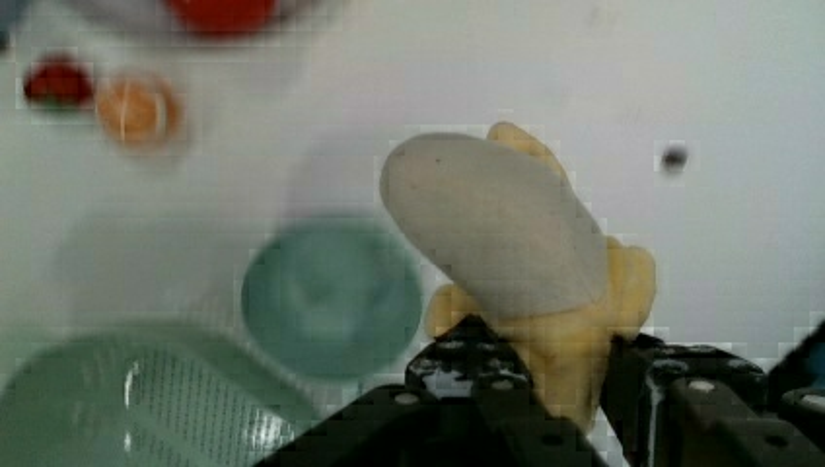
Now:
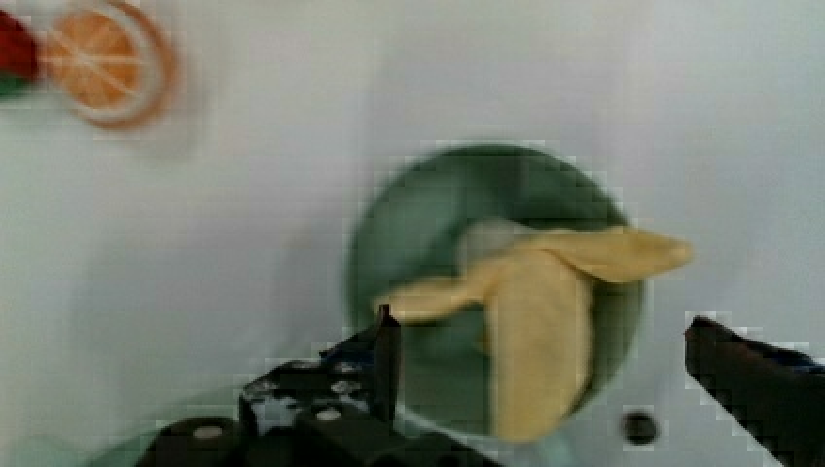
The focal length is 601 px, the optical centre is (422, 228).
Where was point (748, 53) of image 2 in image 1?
[782, 95]
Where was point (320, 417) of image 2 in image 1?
on the gripper
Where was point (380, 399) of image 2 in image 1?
on the gripper
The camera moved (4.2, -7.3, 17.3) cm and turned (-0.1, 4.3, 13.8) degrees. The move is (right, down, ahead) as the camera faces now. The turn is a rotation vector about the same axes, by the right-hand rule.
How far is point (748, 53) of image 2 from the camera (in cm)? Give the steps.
In image 1: (782, 95)
Lens distortion: small
Without the rotation = (782, 95) rotated by (0.1, -4.3, -13.8) degrees = (684, 25)
Shift in x = 684 - 748 = -64 px
Pixels from centre = 684 - 422 = 262 px
Depth = (focal length · move right - pixels from centre · move ahead) / shift = (601 · 4.2 - 262 · 17.3) / (-64) = (2524.2 - 4532.6) / (-64) = -2008.4 / (-64) = 31.4 cm
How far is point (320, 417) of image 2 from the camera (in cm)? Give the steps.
In image 1: it moves with the camera, so can't triangulate
Estimated depth ≈ 10.1 cm
